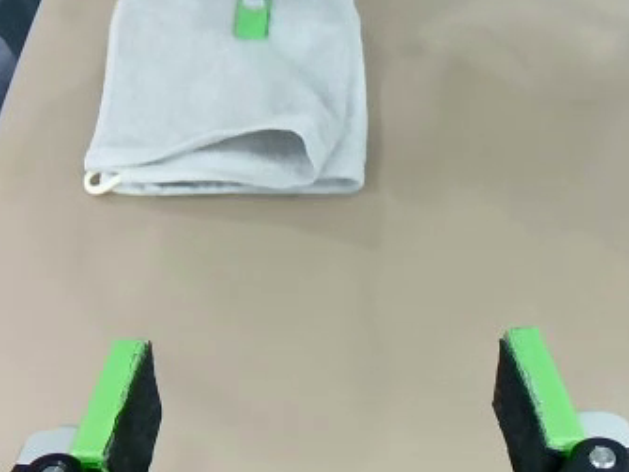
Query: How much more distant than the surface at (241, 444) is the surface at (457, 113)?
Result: approx. 95 millimeters
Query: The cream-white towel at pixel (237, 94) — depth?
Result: approx. 480 millimeters
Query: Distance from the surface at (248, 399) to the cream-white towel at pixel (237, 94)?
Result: approx. 213 millimeters
